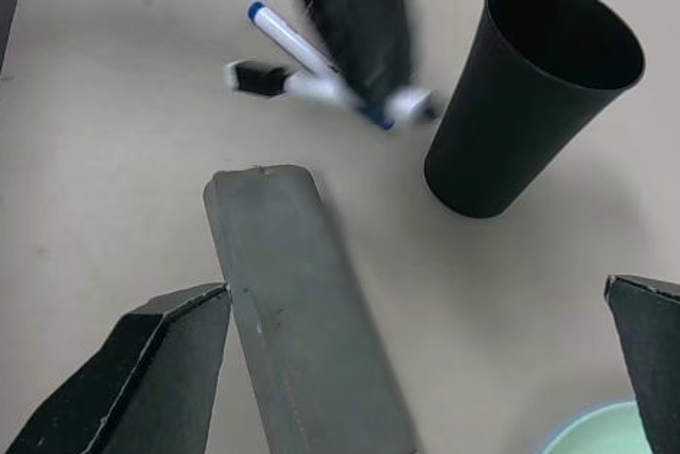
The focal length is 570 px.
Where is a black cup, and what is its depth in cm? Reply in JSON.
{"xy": [527, 96], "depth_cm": 25.0}
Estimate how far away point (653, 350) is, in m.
0.089
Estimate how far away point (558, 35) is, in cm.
29.0
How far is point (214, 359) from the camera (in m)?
0.098
